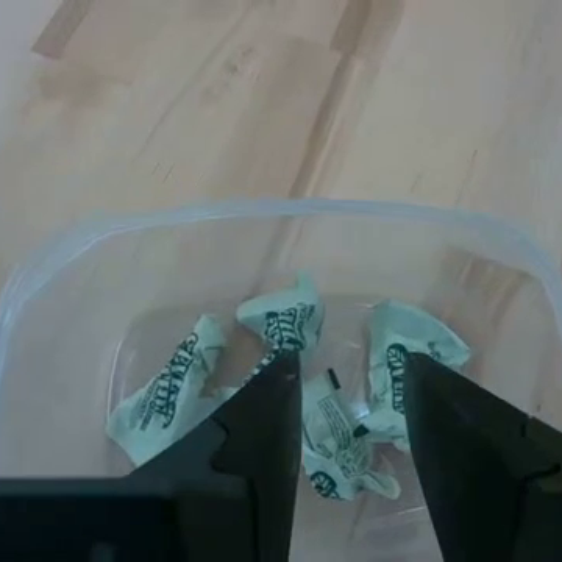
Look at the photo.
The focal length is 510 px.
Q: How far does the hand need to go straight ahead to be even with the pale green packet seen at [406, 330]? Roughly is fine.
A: Looking down the gripper's axis, the fingertips are behind the pale green packet seen at [406, 330] by 0.05 meters.
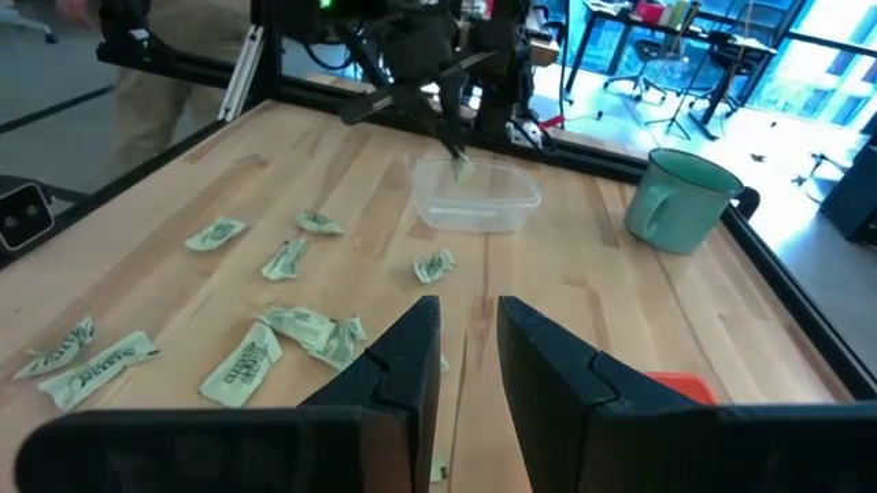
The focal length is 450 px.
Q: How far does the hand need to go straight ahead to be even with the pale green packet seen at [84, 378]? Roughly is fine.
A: Looking down the gripper's axis, the fingertips are behind the pale green packet seen at [84, 378] by 0.13 meters.
